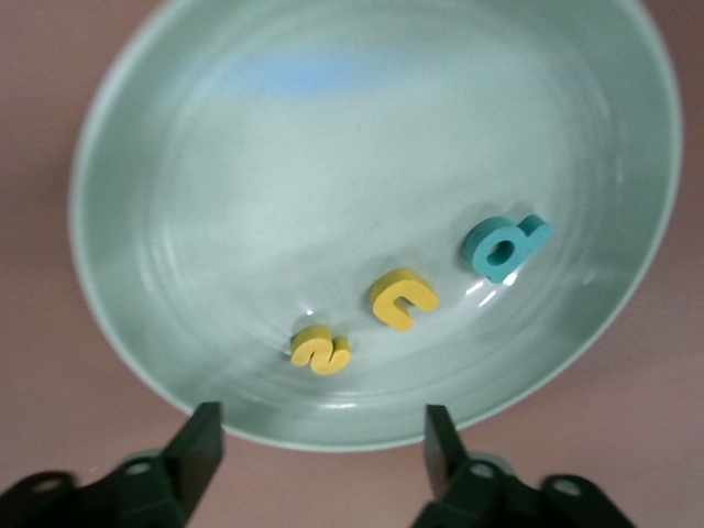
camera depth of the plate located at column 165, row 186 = 0.135 metres
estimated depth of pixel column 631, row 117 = 0.134 metres
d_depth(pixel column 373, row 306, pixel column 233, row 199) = 0.028 metres
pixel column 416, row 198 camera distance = 0.156 metres
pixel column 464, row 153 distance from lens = 0.148 metres
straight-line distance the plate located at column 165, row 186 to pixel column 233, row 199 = 0.022 metres
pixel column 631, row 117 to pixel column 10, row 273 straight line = 0.217 metres
